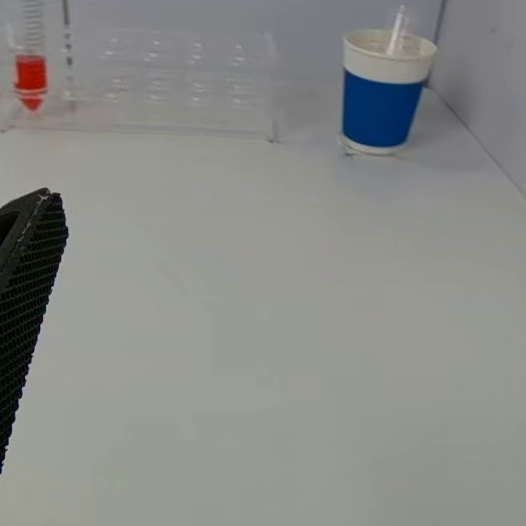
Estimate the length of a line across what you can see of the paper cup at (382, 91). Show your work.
True size ≈ 6.3 cm
Edges: (343, 90), (421, 92)
Size in the image = √((421 − 343)² + (92 − 90)²) = 78 px
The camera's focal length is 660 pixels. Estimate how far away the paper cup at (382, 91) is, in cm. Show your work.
Depth = focal length × true size ÷ size in the image = 660 × 6.3 ÷ 78 = 53.3 cm
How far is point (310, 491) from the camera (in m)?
0.271
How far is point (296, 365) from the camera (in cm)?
33.6
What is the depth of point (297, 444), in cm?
29.3
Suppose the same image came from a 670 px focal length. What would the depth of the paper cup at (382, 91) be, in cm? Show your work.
Depth = focal length × true size ÷ size in the image = 670 × 6.3 ÷ 78 = 54.1 cm
